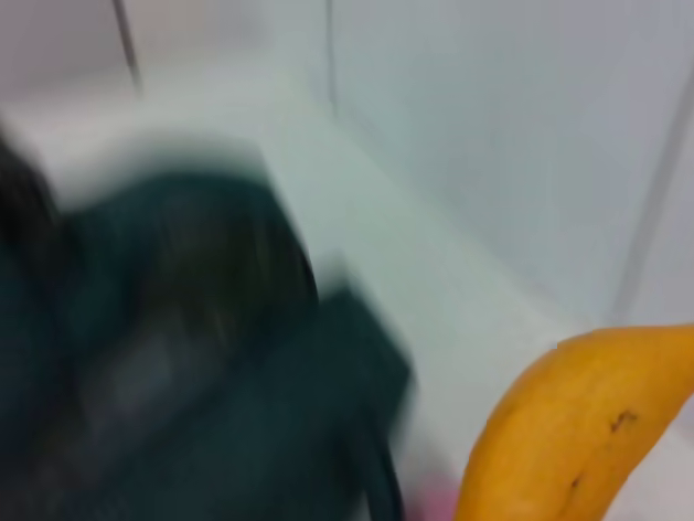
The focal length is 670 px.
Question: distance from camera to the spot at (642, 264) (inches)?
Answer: About 16.3 in

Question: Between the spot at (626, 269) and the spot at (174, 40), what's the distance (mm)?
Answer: About 592 mm

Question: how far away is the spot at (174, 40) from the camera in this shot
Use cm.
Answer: About 79.6 cm

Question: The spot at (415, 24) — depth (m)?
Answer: About 0.497 m

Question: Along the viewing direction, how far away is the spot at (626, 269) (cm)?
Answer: About 42.7 cm

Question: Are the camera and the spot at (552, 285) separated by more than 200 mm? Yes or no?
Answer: Yes

